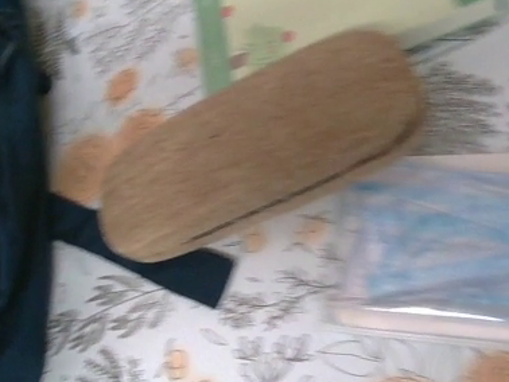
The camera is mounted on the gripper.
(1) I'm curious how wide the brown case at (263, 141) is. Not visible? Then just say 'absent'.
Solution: roughly 6.1 centimetres
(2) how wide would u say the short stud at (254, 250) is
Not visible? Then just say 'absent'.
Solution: absent
